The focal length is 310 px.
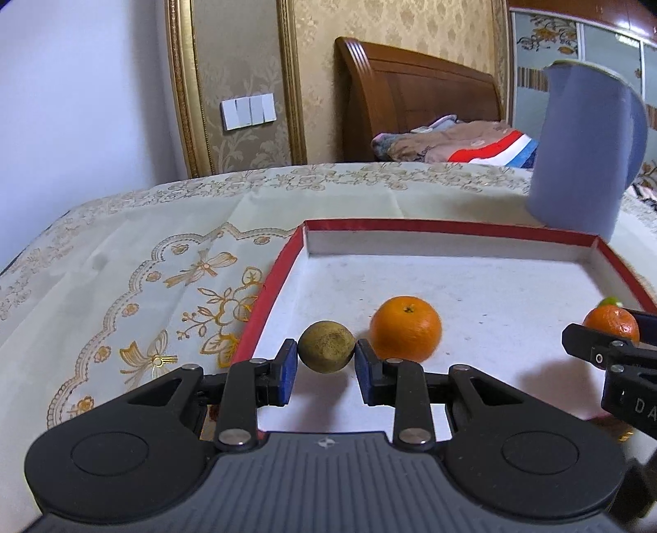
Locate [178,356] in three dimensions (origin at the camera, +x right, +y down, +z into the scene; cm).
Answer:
(-10.1, 5.7, 18.9)

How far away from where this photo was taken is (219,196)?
0.44m

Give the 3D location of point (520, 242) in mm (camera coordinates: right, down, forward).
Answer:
(184, -29, 247)

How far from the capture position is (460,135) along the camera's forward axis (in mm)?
1131

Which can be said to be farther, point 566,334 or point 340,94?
point 340,94

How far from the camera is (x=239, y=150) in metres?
0.82

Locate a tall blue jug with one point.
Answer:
(583, 144)

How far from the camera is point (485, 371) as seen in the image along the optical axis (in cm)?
16.6

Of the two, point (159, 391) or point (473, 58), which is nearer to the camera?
point (159, 391)

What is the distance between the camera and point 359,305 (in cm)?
22.3

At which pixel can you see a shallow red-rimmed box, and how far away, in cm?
[271, 283], 20.3 cm

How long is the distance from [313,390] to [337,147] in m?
1.10

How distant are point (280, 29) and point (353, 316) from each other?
36.93 inches

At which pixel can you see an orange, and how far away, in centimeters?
(405, 327), 16.2 centimeters

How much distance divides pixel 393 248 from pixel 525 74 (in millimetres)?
3617

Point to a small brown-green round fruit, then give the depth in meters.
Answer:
(326, 346), 0.138 meters

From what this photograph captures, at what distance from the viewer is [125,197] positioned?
51.6 cm

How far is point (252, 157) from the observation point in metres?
0.86

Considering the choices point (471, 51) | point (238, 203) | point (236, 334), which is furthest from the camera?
point (471, 51)

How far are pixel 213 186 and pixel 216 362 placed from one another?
38.0cm

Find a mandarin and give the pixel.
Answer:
[612,324]

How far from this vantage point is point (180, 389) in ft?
0.26
